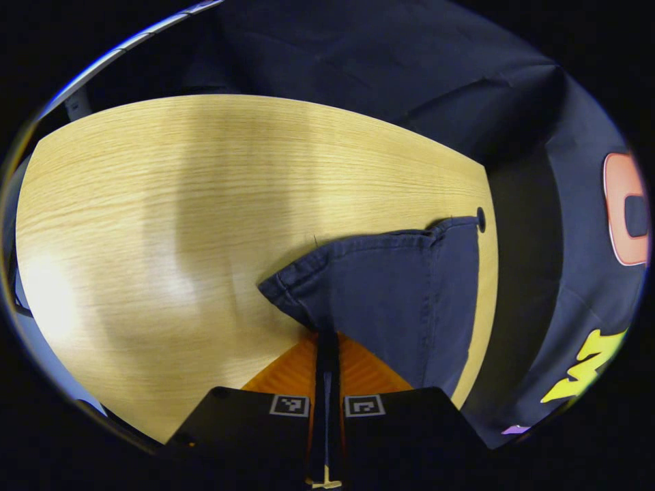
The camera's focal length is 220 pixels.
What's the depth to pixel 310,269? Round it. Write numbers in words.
fifteen centimetres
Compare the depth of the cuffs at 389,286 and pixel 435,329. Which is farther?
pixel 435,329
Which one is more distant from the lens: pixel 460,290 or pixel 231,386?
pixel 460,290
